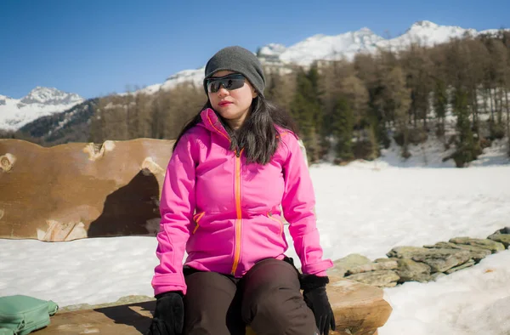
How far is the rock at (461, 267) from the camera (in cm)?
381.3
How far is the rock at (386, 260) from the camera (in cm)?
421.1
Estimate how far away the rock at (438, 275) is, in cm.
366.8
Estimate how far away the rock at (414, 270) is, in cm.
376.6
